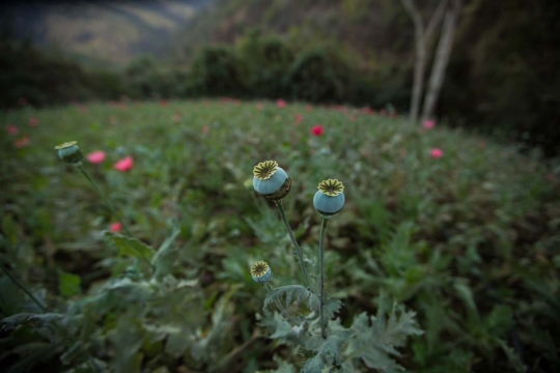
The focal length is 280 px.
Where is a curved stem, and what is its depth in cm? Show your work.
Location: (323, 277)
Edges: (323, 218), (323, 337)
Apparent span = 337 - 218 = 119 px
True span: about 14.4 cm
Depth = focal length * true span / apparent span = 280 * 14.4 / 119 = 33.9 cm
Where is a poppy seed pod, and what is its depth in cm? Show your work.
Location: (271, 180)
Edges: (257, 165), (284, 196)
Apparent span = sqrt((284 - 257)^2 + (196 - 165)^2) = 41 px
True span: about 4.7 cm
Depth = focal length * true span / apparent span = 280 * 4.7 / 41 = 32.1 cm
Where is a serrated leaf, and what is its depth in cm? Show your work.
Location: (291, 295)
Edges: (267, 295), (316, 296)
Apparent span = sqrt((316 - 267)^2 + (296 - 295)^2) = 49 px
True span: about 6.2 cm
Depth = focal length * true span / apparent span = 280 * 6.2 / 49 = 35.4 cm
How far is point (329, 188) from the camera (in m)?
0.327
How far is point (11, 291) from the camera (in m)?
0.526
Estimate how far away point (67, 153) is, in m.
0.503
